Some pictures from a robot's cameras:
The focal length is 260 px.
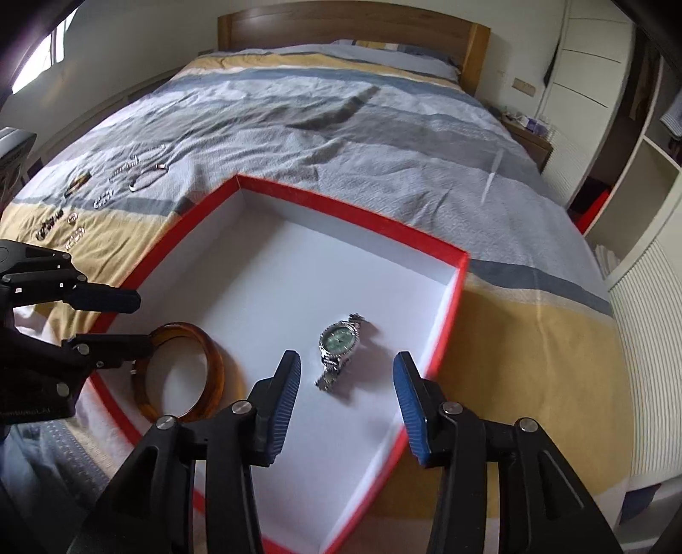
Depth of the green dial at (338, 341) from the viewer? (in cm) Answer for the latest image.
15
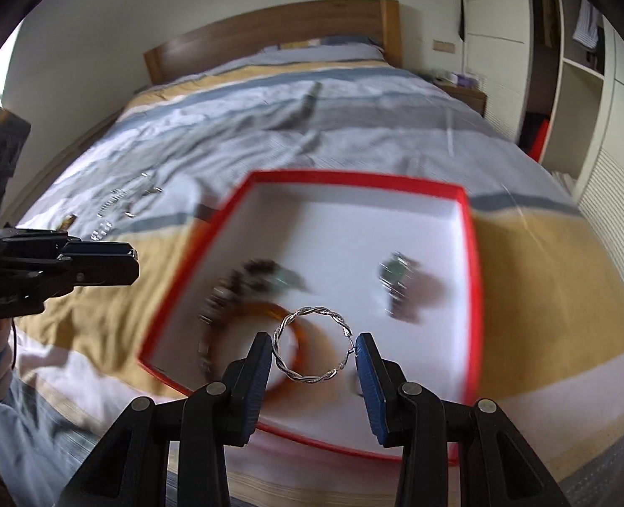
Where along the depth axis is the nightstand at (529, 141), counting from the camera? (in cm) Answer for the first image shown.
106
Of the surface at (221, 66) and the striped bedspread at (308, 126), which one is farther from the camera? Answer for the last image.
surface at (221, 66)
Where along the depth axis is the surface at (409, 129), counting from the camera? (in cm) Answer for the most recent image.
35
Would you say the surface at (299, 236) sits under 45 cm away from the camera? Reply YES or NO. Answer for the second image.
YES
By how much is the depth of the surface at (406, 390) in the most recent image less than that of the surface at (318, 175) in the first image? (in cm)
19
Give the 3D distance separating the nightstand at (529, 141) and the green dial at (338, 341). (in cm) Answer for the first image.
166
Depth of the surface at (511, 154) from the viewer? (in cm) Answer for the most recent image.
29
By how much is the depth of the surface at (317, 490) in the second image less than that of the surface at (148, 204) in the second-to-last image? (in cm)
14
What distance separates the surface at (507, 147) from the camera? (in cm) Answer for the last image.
31
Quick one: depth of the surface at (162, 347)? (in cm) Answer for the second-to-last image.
15
